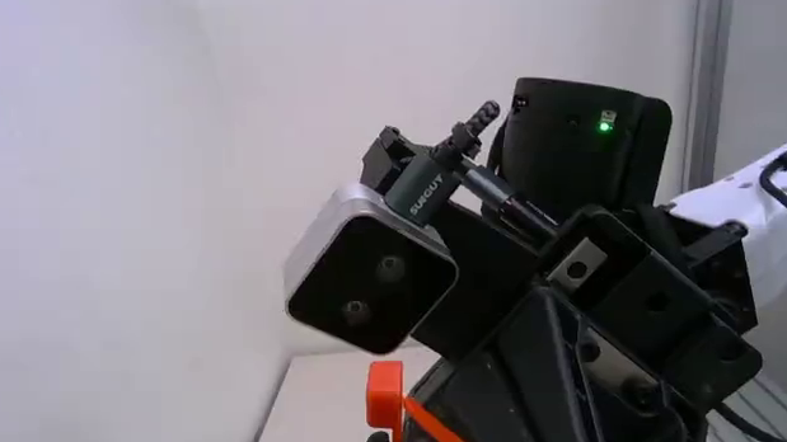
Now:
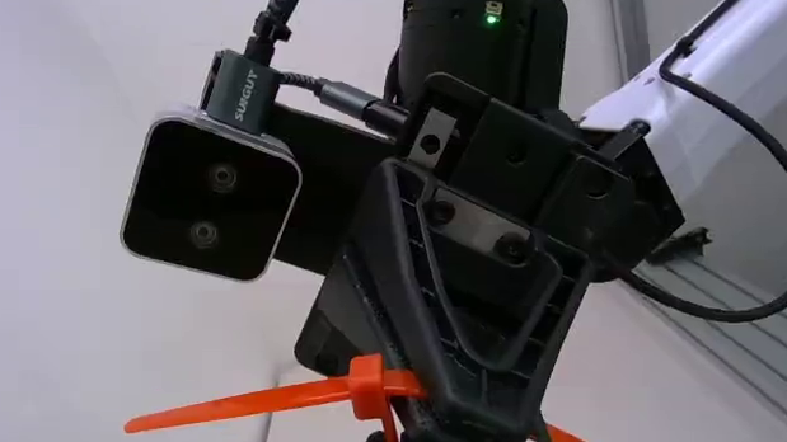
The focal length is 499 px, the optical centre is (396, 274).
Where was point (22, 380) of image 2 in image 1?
[81, 311]
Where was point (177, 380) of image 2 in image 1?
[205, 341]
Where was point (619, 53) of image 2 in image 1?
[688, 128]
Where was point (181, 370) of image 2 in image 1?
[210, 332]
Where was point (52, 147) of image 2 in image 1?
[146, 103]
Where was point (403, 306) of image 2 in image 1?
moved
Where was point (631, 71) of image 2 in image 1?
[695, 147]
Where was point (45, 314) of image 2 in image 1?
[110, 255]
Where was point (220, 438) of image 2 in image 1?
[230, 405]
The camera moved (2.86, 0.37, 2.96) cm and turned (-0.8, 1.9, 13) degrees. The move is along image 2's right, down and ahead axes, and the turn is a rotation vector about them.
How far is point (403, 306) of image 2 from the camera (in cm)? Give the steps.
In image 1: it moved, so can't triangulate
Depth by eye ≈ 11.4 cm
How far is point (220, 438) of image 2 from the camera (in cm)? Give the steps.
In image 1: (230, 405)
Lens distortion: small
Without the rotation = (230, 405) rotated by (0.8, -1.9, -13) degrees = (246, 435)
Shift in x = 246 - 220 = 26 px
Pixels from centre = 246 - 396 = -150 px
Depth = (focal length · move right - pixels from centre · move ahead) / shift = (499 · 2.86 - (-150) · 2.96) / 26 = (1427.14 - (-444)) / 26 = 1871.14 / 26 = 72.0 cm
